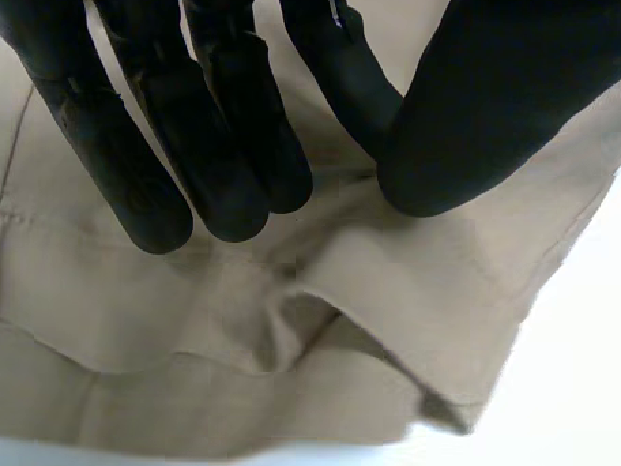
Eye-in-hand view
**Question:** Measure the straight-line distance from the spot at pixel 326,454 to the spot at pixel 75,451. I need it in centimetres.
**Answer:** about 7.6 centimetres

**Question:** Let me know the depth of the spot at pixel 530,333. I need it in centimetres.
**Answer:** about 17.9 centimetres

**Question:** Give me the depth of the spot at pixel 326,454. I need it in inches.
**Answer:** about 6.3 inches

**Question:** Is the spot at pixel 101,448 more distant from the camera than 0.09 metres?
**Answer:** yes

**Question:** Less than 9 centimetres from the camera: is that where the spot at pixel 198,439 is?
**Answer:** no

